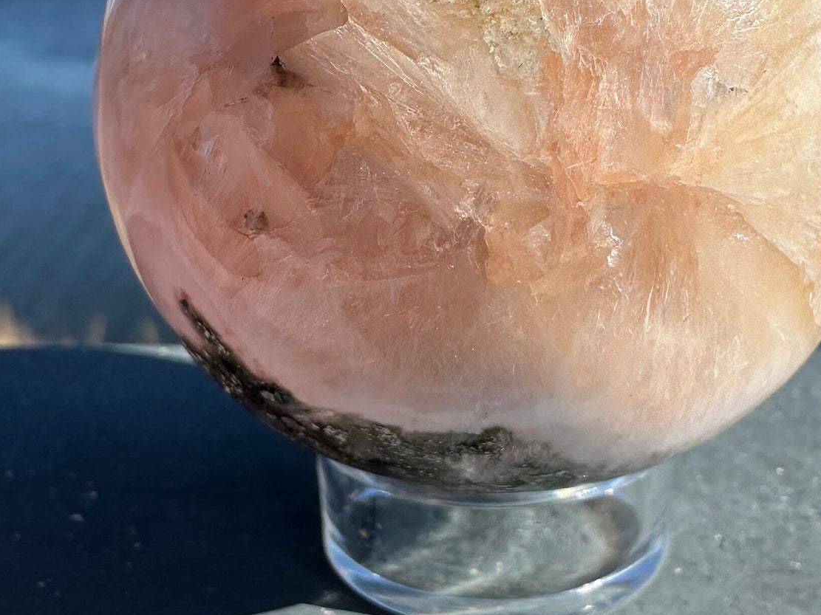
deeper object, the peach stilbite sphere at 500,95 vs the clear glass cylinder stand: the clear glass cylinder stand
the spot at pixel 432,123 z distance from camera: 128 mm
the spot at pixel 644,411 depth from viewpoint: 137 mm
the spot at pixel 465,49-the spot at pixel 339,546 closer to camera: the spot at pixel 465,49
